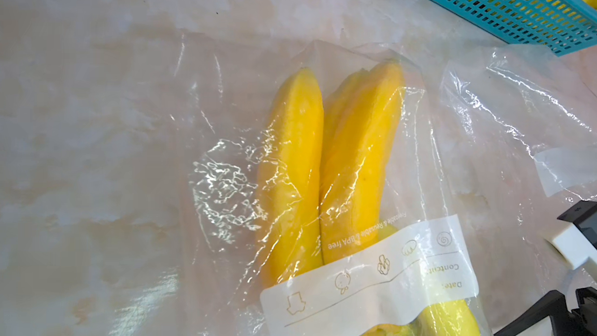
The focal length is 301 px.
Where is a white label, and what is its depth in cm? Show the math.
Location: (364, 290)
Edge pixels: (352, 255), (381, 324)
Size in the image = √((381 − 352)² + (324 − 255)²) = 75 px
Physical size ≈ 4.0 cm
Depth = focal length × physical size ÷ size in the image = 301 × 4.0 ÷ 75 = 16.1 cm
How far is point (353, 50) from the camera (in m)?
0.331
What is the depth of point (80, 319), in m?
0.190
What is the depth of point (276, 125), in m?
0.177
